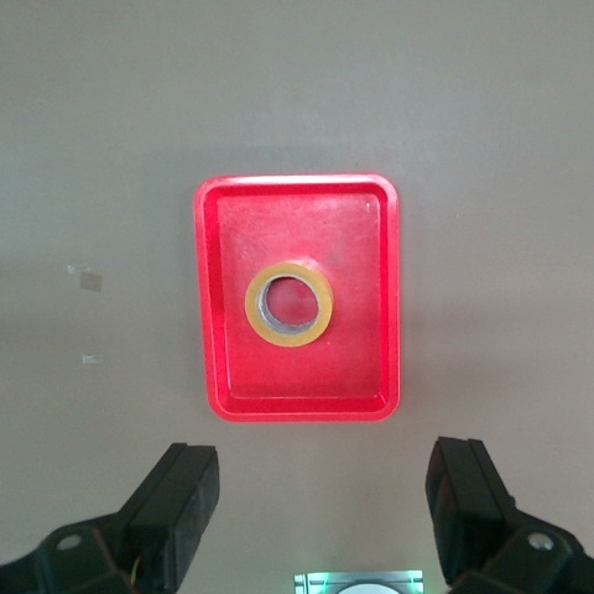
Before I do anything, I need to know how wide the tape at x=284, y=334 is.
(a) 74 millimetres
(b) 111 millimetres

(b) 111 millimetres

Can the hand, opened 400 millimetres, get around the red tray?
(a) Yes
(b) No

(a) Yes

How much is the distance from the red tray at x=297, y=250 to the tape at x=284, y=334?
(a) 116 millimetres
(b) 314 millimetres
(c) 71 millimetres
(d) 191 millimetres

(a) 116 millimetres

please estimate depth for the red tray
(a) 652 millimetres
(b) 341 millimetres

(a) 652 millimetres

